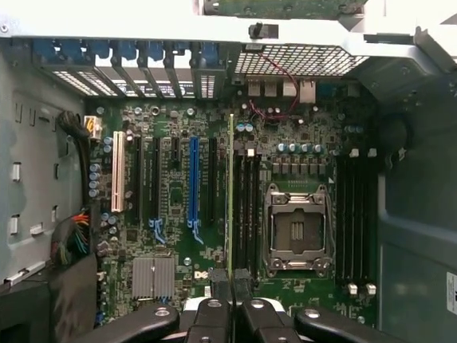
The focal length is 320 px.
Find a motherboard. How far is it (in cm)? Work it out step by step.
Position in the image: (258, 183)
Edge pixels: (101, 202), (373, 203)
Size in pixels = √((373 - 101)² + (203 - 202)²) = 272 px
True size ≈ 30.4 cm
Distance = focal length · true size / size in pixels = 320 · 30.4 / 272 = 35.8 cm
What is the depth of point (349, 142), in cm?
35.4
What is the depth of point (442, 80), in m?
0.232
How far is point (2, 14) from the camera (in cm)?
19.9
